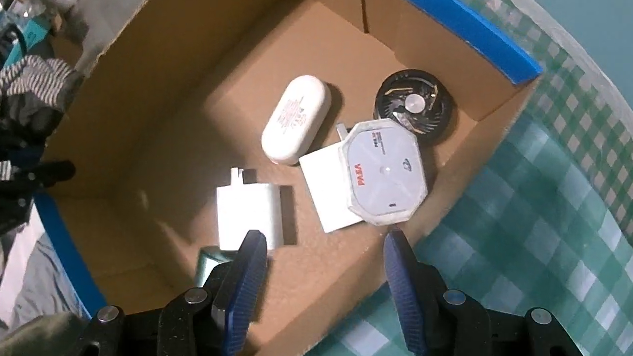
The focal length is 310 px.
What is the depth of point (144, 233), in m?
0.26
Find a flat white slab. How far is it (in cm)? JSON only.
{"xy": [332, 188], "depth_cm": 21.2}
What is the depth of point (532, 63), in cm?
12.4
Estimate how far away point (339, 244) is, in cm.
23.4
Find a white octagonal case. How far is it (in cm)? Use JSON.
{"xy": [383, 178], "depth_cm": 18.7}
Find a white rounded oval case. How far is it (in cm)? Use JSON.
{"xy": [294, 125], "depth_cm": 22.4}
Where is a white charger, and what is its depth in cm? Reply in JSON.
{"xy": [253, 215], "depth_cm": 22.0}
